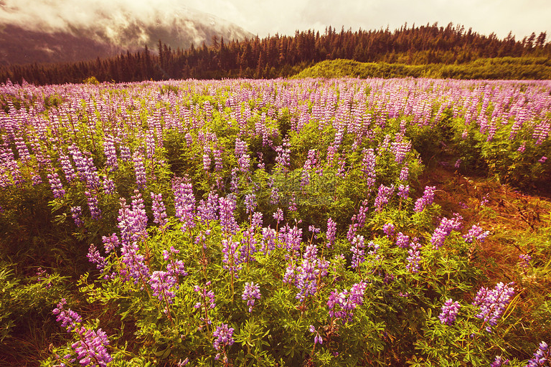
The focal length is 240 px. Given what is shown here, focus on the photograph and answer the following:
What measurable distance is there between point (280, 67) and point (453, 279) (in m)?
61.3

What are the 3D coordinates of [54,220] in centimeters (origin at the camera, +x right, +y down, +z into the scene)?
(-493, 83, 544)

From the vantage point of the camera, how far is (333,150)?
723 centimetres

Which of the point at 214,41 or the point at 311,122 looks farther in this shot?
the point at 214,41

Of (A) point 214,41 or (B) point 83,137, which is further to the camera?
(A) point 214,41

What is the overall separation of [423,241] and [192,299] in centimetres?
536

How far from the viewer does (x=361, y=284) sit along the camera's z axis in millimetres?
2894

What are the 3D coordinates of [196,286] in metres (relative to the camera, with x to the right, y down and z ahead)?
(-0.92, 1.22, 2.82)

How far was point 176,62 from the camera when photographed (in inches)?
3089

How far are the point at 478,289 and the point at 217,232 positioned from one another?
213 inches

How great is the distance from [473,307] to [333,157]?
16.3 feet

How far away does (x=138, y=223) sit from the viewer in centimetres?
376

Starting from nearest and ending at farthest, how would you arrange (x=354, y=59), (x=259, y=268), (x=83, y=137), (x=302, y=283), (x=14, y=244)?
1. (x=302, y=283)
2. (x=259, y=268)
3. (x=14, y=244)
4. (x=83, y=137)
5. (x=354, y=59)

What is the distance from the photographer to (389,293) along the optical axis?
12.2 ft

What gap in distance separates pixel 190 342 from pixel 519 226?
28.9 feet

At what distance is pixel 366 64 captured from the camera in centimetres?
3692

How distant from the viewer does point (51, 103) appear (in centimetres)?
1461

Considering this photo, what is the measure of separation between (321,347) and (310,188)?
388cm

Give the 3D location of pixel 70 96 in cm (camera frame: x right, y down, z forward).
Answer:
(-1230, -522, 1482)

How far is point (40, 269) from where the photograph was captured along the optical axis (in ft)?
16.6

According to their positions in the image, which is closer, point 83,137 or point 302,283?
point 302,283

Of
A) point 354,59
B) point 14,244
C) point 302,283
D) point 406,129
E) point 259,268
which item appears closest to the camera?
point 302,283

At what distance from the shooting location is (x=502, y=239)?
6.23 metres
